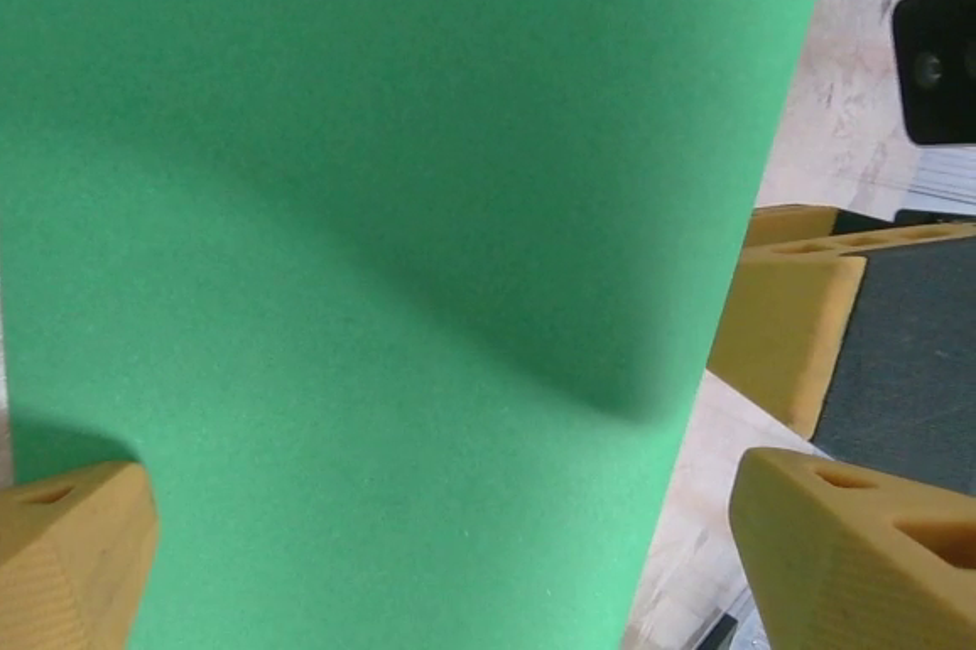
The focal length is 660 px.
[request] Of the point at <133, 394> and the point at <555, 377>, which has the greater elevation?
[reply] the point at <555, 377>
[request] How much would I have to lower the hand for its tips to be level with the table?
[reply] 1.2 inches
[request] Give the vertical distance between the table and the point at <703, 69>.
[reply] 1.3 inches
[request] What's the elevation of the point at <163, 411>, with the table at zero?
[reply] 0.0 inches
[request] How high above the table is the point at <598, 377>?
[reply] 1.2 inches
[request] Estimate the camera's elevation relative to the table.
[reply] 3.2 inches
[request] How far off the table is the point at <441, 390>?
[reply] 0.7 inches
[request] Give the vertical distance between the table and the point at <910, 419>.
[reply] 3.0 inches
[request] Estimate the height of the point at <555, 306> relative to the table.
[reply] 1.0 inches
